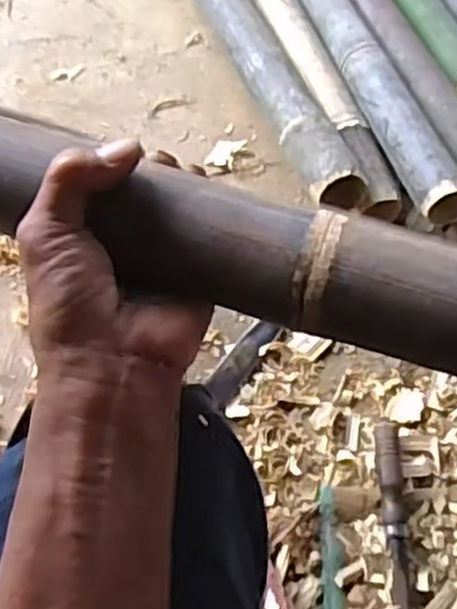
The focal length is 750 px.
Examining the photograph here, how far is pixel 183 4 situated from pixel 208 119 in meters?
0.263

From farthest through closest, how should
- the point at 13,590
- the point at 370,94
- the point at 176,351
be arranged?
the point at 370,94, the point at 176,351, the point at 13,590

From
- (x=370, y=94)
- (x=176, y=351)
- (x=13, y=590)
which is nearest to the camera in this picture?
(x=13, y=590)

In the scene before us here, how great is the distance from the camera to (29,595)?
310 mm

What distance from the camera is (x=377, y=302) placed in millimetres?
329

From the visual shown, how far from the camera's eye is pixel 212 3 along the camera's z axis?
3.460 ft

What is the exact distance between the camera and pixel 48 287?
333 millimetres

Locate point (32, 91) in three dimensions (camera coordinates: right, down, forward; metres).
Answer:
(-0.278, -0.303, 1.051)

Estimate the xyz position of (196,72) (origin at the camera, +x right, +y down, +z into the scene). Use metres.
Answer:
(-0.047, -0.343, 1.081)

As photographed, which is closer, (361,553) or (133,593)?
(133,593)

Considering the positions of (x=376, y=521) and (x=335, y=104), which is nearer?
(x=376, y=521)

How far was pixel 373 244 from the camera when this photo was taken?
0.334m

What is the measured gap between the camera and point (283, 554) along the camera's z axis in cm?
72.2

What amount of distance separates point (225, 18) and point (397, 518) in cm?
69.2

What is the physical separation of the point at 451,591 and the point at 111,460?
499 millimetres

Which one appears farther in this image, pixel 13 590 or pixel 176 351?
pixel 176 351

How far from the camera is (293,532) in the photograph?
735mm

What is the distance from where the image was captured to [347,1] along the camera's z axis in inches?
41.60

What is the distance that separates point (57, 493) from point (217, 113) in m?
0.792

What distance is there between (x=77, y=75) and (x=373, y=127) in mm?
441

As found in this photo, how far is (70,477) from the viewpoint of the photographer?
0.323 m

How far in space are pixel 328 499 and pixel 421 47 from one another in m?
0.631

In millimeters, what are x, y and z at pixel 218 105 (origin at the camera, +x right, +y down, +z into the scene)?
(-14, -281, 1040)
